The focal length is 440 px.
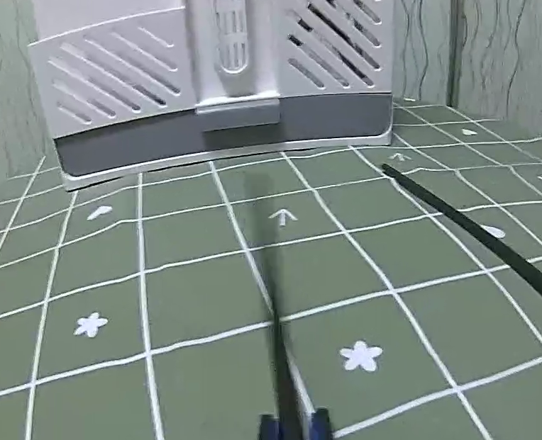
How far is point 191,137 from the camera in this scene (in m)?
0.291

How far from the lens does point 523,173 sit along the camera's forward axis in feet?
0.893

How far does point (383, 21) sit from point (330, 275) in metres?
0.187

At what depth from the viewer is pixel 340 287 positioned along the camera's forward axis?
17.2 centimetres

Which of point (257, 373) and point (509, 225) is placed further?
point (509, 225)

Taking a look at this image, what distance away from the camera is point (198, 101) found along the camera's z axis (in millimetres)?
282

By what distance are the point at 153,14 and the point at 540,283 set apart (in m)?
0.259

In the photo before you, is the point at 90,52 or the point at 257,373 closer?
the point at 257,373

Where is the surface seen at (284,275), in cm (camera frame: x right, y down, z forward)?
(0.5, 2.3, 18.1)

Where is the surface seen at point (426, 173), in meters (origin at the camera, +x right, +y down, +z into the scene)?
(0.097, -0.033, 0.265)

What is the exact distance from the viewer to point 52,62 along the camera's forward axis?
24.7 centimetres

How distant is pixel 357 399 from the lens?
12.6 cm

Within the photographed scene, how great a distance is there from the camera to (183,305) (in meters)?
0.169

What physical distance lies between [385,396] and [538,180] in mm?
222

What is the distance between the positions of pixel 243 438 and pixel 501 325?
106mm

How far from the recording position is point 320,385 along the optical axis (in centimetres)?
13.1

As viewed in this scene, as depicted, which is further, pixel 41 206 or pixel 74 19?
pixel 41 206
